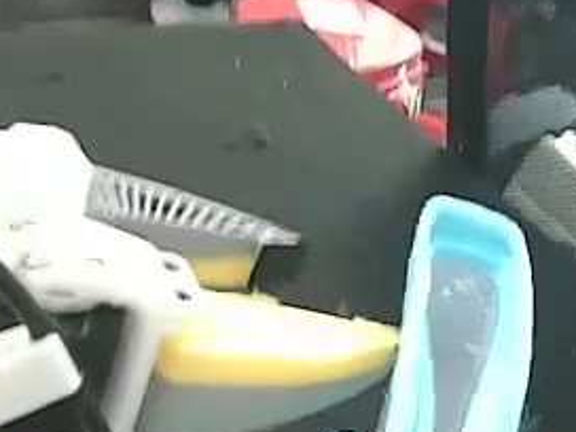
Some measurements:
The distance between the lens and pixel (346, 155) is 62.7 cm.
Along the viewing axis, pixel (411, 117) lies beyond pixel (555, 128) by 10.6 cm.
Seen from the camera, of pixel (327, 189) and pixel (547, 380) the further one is pixel (327, 189).
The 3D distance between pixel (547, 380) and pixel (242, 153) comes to 24.0 cm.
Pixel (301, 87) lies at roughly 68.2 cm from the camera.
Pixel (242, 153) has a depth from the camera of 61.2 cm.
